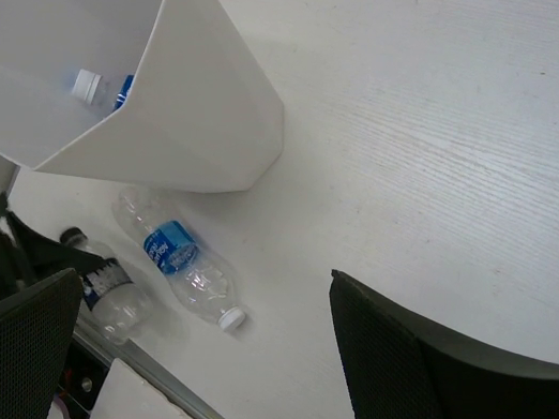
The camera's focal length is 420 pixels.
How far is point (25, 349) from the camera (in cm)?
10.8
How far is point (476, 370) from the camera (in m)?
0.066
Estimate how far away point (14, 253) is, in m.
0.440
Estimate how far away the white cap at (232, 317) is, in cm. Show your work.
Physical size ≈ 3.1 cm
Edge pixels: (222, 329), (241, 309)
Apparent size = sqrt((241 - 222)^2 + (329 - 309)^2) = 28 px
Distance from the camera = focal length * physical size / apparent size = 420 * 3.1 / 28 = 46.5 cm
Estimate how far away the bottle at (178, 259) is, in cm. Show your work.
Physical size ≈ 5.4 cm
Edge pixels: (163, 271), (197, 244)
Apparent size = sqrt((197 - 163)^2 + (271 - 244)^2) = 43 px
Distance from the camera = focal length * physical size / apparent size = 420 * 5.4 / 43 = 52.7 cm
